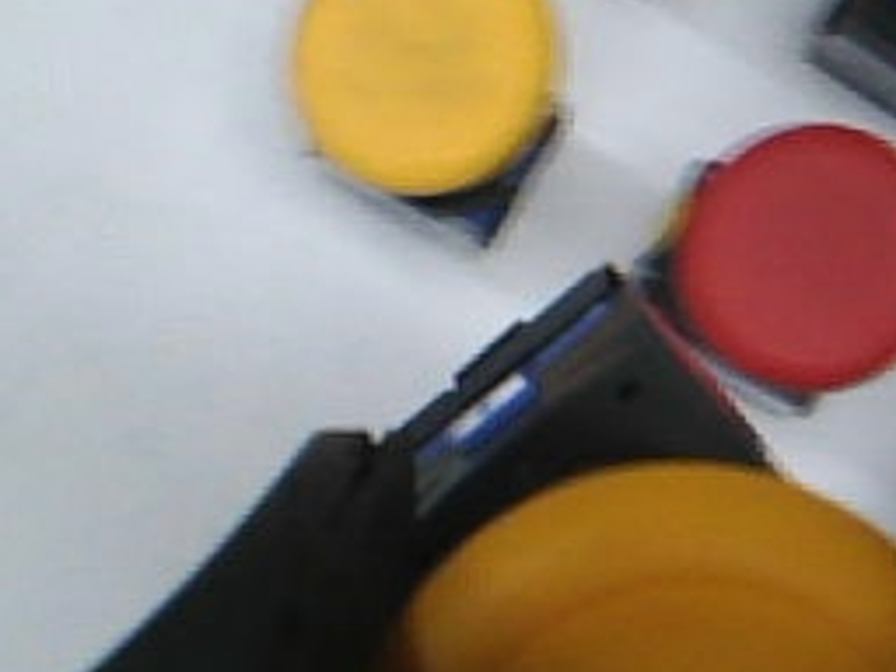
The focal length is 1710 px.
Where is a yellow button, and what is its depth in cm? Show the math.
Pixel: (425, 64)
Endpoints: (292, 61), (554, 61)
Apparent size = 554 - 292 = 262 px
Real size ≈ 3.6 cm
Depth = focal length * real size / apparent size = 1710 * 3.6 / 262 = 23.5 cm
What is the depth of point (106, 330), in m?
0.299
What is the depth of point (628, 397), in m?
0.142
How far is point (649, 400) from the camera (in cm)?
14.2
